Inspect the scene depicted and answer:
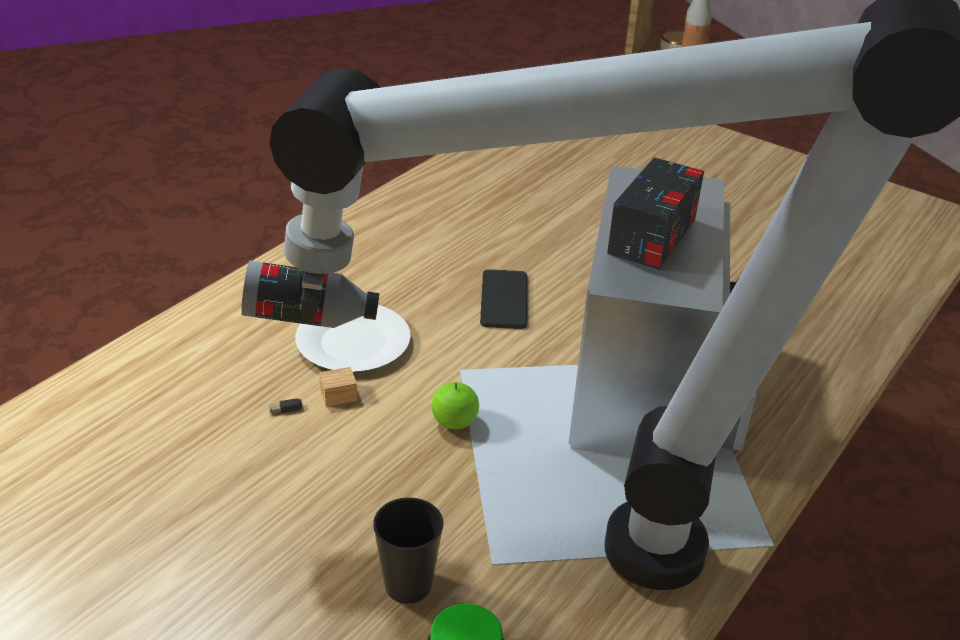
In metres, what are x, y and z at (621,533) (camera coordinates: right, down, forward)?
(0.161, 0.243, 1.219)

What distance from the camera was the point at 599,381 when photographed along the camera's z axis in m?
1.307

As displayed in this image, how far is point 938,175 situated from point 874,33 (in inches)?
120.98

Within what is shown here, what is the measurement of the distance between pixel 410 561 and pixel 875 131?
61.8cm

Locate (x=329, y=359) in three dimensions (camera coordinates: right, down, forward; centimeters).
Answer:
(-21.0, 5.5, 149.1)

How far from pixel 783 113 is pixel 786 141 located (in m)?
3.051

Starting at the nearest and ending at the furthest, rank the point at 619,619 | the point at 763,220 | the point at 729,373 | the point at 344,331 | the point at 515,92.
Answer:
the point at 515,92
the point at 729,373
the point at 619,619
the point at 344,331
the point at 763,220

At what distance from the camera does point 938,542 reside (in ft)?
7.485

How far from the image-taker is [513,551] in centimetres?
123.7

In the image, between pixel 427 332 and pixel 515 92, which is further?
pixel 427 332

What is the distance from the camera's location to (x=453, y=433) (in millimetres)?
1395

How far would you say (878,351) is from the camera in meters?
1.575

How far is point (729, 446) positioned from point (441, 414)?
1.211 ft

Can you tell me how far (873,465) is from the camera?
2464mm

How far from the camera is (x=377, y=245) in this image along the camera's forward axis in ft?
5.740

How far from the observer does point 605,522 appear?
4.196ft
